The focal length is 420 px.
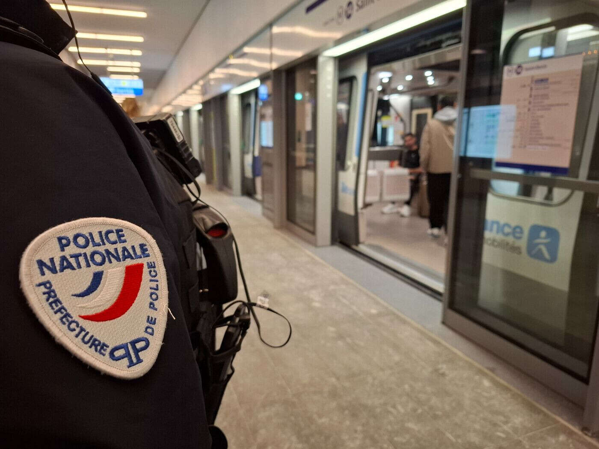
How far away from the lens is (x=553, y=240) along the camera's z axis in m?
2.24

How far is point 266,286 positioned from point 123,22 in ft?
24.7

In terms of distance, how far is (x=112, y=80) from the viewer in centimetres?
1124

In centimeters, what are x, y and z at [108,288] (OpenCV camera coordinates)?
(-19, 6, 41)

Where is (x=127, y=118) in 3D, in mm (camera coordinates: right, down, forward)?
(-209, -129, 507)

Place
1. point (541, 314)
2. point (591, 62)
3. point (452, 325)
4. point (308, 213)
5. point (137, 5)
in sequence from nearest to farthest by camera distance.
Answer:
point (591, 62), point (541, 314), point (452, 325), point (308, 213), point (137, 5)

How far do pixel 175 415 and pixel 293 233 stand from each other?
17.2ft

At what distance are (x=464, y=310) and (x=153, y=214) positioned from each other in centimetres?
269

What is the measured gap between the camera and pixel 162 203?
0.54m

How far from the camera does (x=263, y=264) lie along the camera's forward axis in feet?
14.2

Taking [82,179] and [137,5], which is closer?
[82,179]

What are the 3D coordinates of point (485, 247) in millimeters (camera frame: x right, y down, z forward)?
(1173, 144, 2645)

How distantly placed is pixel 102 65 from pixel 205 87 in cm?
538

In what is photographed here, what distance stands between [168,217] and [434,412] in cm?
193

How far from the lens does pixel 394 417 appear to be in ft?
6.60

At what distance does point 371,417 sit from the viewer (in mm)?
2014

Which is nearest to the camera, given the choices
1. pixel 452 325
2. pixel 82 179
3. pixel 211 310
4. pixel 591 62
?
pixel 82 179

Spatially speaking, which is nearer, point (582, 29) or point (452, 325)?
point (582, 29)

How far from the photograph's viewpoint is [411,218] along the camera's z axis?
6.79 metres

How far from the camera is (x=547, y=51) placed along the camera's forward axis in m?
2.13

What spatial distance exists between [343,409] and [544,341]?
1.18 m

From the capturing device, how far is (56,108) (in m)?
0.42

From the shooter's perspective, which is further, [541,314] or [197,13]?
[197,13]
